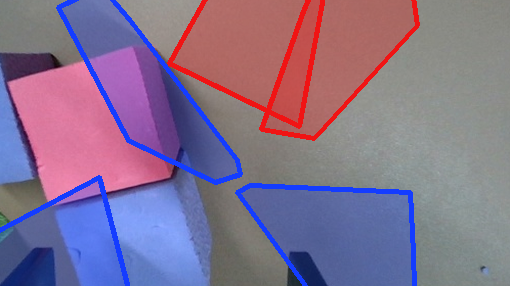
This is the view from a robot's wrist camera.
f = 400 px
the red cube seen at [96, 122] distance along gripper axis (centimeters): 1.6
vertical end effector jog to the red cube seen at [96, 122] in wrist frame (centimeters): 6.1 up
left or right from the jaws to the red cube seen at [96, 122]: left
